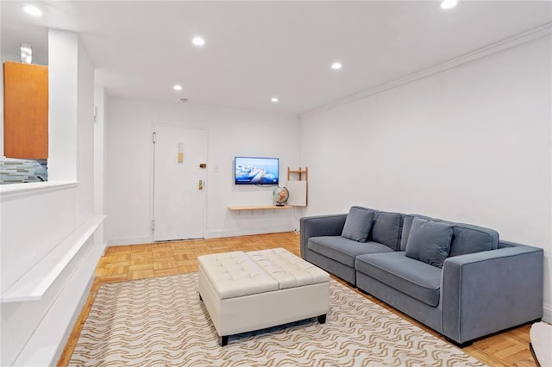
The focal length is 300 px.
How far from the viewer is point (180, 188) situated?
17.8 ft

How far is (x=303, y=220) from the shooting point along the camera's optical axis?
413cm

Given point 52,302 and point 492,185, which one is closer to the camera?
point 52,302

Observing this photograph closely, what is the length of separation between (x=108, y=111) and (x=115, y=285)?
2.97 meters

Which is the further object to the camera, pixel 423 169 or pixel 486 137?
pixel 423 169

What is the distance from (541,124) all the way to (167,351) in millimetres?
3532

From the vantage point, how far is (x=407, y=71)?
3.63m

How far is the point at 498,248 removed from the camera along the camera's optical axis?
8.52ft

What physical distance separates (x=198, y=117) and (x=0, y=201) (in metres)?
4.48

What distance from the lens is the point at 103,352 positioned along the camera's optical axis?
2.06 metres

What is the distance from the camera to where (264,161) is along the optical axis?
6051 millimetres

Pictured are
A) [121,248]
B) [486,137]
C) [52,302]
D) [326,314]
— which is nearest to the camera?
[52,302]

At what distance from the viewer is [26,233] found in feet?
5.18

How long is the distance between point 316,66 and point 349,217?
6.55ft

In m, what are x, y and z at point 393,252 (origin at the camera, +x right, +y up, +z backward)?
(1.27, -0.75, -3.19)

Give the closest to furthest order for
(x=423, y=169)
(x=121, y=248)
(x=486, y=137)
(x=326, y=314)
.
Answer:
(x=326, y=314) < (x=486, y=137) < (x=423, y=169) < (x=121, y=248)

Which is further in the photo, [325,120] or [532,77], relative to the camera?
[325,120]

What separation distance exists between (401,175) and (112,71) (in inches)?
155

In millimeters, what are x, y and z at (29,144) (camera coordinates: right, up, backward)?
(-2201, 351, -2648)

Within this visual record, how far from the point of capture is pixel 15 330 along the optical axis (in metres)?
1.48

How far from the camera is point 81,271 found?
105 inches

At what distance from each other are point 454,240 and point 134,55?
3780mm

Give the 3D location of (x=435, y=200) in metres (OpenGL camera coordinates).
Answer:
(1.87, -0.20, -3.48)
